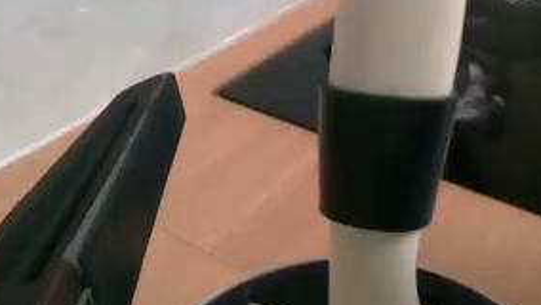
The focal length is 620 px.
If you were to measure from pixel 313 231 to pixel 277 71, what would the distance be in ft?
0.922

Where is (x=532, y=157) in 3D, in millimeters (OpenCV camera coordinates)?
(265, 5, 590)

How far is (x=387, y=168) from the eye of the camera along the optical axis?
11.6cm

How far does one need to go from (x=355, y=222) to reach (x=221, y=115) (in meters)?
0.555

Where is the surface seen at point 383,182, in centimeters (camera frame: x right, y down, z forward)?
(2.2, 0.6, 11.8)

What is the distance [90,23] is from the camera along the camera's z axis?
629mm

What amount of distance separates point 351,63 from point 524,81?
2.177 ft

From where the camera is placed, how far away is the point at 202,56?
0.781 meters

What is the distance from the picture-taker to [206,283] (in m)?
0.476

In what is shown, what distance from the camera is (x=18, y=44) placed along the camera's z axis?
57.6 centimetres

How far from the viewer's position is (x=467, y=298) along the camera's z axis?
0.204 metres

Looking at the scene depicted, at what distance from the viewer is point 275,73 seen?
74.1 centimetres

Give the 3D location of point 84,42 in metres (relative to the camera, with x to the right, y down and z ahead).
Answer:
(-0.177, -0.108, 0.631)

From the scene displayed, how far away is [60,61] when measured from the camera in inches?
24.24

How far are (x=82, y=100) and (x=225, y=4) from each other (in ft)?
0.742

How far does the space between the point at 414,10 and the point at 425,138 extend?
0.024 metres

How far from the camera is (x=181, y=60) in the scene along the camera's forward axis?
75.3 cm
